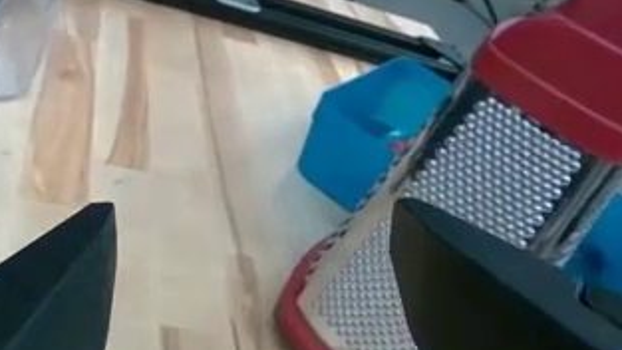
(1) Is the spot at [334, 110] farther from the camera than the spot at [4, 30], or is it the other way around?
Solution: the spot at [334, 110]
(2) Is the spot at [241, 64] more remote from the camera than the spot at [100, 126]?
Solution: yep
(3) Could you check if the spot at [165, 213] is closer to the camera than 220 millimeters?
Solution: nope
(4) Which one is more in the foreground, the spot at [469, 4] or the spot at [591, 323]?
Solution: the spot at [591, 323]
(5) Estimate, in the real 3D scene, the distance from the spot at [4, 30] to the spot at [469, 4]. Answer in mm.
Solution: 4327 millimeters
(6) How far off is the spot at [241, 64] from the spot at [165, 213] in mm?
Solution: 252 millimeters
